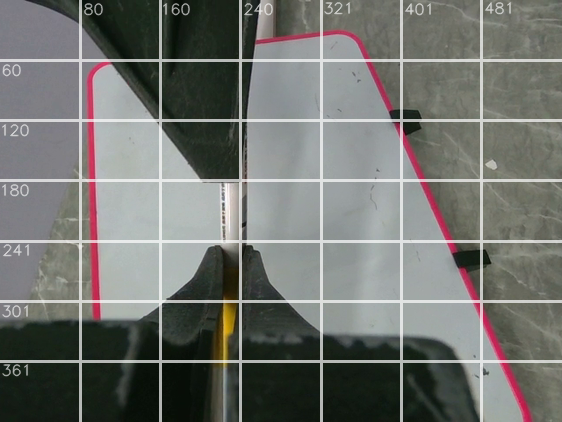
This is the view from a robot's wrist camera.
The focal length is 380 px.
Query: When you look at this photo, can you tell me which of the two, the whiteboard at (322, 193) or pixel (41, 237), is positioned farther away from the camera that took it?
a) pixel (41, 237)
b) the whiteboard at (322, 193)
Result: a) pixel (41, 237)
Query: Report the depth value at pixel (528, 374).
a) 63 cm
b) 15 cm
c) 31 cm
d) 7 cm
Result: c) 31 cm
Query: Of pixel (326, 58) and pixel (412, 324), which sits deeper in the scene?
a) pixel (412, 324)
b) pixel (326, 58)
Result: b) pixel (326, 58)
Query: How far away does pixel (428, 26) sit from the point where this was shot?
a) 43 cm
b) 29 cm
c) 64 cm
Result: a) 43 cm
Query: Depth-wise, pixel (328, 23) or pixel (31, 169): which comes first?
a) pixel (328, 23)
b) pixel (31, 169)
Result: a) pixel (328, 23)
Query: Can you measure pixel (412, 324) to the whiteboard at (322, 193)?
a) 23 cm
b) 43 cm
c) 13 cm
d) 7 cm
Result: c) 13 cm
